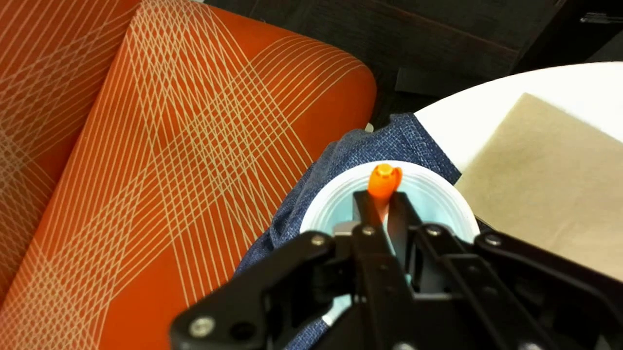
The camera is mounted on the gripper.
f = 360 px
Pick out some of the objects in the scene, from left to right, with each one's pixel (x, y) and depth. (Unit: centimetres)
orange patterned chair: [146, 146]; 65.7 cm
blue denim cloth: [404, 139]; 30.4 cm
white plastic bowl: [434, 199]; 18.9 cm
brown paper napkin: [546, 178]; 27.2 cm

